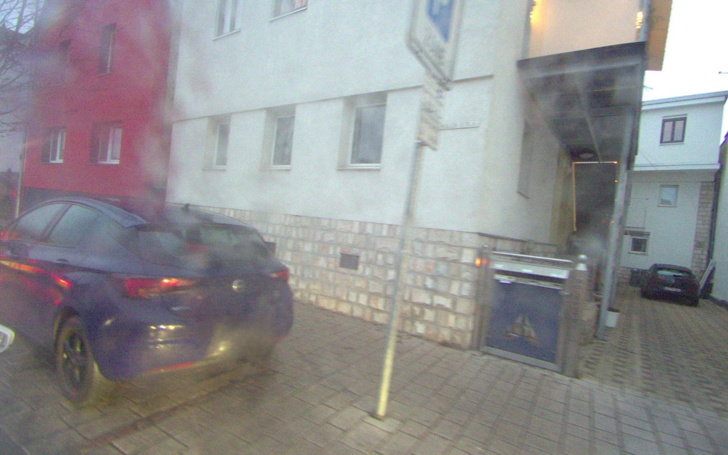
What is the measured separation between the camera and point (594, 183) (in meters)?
10.7

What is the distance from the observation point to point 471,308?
484 centimetres

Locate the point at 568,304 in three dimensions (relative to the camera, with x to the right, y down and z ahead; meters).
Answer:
(2.35, 0.75, 4.35)

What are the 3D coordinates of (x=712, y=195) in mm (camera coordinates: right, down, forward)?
(17539, -2068, 18908)

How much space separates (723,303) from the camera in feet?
50.0

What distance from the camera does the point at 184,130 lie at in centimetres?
891

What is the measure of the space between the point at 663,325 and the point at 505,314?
7.21m

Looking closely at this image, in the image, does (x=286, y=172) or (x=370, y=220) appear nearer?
(x=370, y=220)

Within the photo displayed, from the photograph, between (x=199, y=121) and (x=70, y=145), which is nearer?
(x=199, y=121)

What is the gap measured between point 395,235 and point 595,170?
7820 mm

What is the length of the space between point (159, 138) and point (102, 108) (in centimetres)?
278

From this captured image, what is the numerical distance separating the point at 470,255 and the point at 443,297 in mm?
664

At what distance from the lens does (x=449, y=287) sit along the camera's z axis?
497 centimetres

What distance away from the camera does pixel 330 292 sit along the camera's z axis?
611 cm

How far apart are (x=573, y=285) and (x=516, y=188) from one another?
7.02ft

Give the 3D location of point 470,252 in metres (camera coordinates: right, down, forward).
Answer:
(1.37, 0.19, 4.85)

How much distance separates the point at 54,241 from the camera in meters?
3.12

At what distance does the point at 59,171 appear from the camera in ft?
40.7

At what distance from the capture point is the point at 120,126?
10.9 metres

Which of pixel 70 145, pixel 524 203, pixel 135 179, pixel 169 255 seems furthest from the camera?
pixel 70 145

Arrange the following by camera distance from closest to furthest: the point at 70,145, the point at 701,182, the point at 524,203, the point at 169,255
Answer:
1. the point at 169,255
2. the point at 524,203
3. the point at 70,145
4. the point at 701,182

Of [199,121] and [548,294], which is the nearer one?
[548,294]

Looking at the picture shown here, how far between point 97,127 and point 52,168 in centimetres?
293
